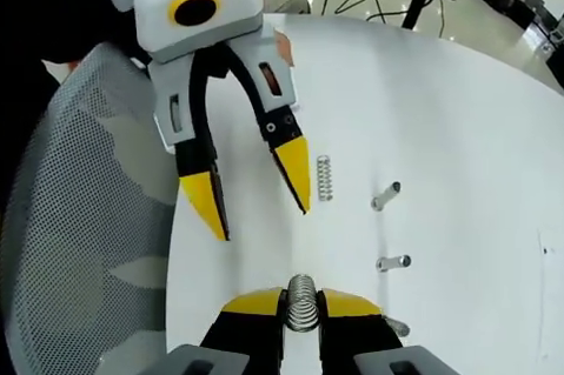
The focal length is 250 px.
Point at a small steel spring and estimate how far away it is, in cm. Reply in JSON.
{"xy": [323, 162], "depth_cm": 29.5}
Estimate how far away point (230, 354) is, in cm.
5.6
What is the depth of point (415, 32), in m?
0.435
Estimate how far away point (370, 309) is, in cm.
8.5
